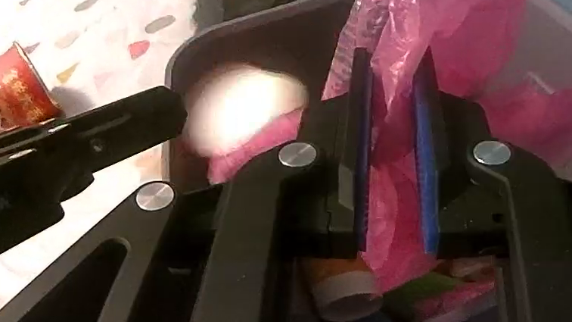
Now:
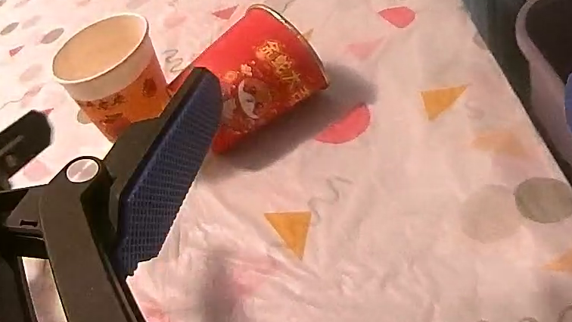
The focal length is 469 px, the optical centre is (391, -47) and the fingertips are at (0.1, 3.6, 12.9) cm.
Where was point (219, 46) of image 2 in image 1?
out of view
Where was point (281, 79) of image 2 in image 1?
[17, 100]
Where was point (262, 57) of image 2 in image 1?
[6, 82]
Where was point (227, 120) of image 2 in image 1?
out of view
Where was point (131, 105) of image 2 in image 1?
out of view
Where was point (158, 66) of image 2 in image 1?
out of view
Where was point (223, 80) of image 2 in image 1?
out of view
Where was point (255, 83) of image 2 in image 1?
[0, 103]
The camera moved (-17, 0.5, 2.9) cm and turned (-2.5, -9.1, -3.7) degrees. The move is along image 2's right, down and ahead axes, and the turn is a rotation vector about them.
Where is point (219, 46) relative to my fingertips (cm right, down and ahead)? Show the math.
Same point in image 1: out of view, so can't triangulate
Depth by eye ≈ 27.5 cm
Right of the camera ≈ -10.8 cm
Down from the camera ≈ 5.8 cm
Offset = (right, down, depth) − fingertips = (-10.8, 5.8, 27.5) − (0.1, 3.6, 12.9) = (-10.9, 2.2, 14.6) cm
Between the fingers? no
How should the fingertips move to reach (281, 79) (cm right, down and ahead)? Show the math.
Same point in image 1: (17, 100)
Lens distortion: too large to triangulate
Depth by eye ≈ 26.3 cm
Right of the camera ≈ -6.5 cm
Down from the camera ≈ 7.4 cm
Offset = (right, down, depth) − fingertips = (-6.5, 7.4, 26.3) − (0.1, 3.6, 12.9) = (-6.6, 3.8, 13.4) cm
Between the fingers? no
